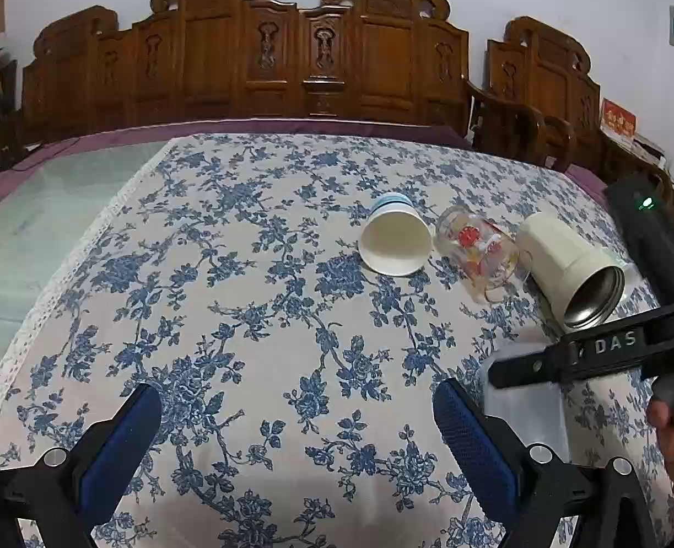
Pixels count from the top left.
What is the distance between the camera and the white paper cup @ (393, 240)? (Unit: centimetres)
Looks like 32.5 centimetres.
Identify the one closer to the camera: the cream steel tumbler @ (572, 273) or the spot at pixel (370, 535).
Pretty sure it's the spot at pixel (370, 535).
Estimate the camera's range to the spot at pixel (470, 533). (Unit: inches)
It's roughly 6.1 inches from the lens.
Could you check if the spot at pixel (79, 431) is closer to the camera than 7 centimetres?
nope
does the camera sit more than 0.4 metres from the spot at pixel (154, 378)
nope
